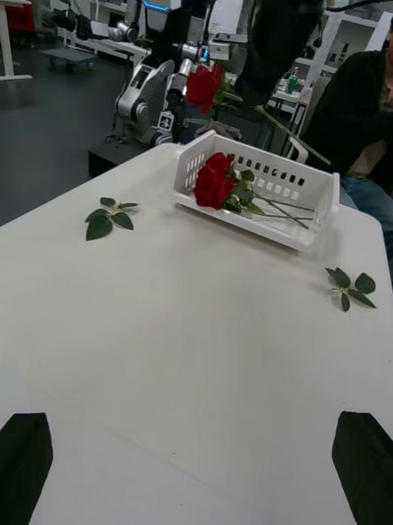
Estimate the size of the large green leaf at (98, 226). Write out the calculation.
Actual span ≈ 5.5 cm
Edge pixels: (86, 231), (111, 222)
Span in the image = sqrt((111 - 86)^2 + (231 - 222)^2) = 27 px
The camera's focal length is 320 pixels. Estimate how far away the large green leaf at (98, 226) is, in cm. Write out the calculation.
Depth = focal length * actual span / span in the image = 320 * 5.5 / 27 = 65.2 cm
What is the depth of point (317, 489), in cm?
34.8
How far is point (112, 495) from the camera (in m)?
0.306
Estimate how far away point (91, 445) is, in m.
0.336
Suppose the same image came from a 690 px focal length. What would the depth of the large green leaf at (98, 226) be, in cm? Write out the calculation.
Depth = focal length * actual span / span in the image = 690 * 5.5 / 27 = 140.6 cm
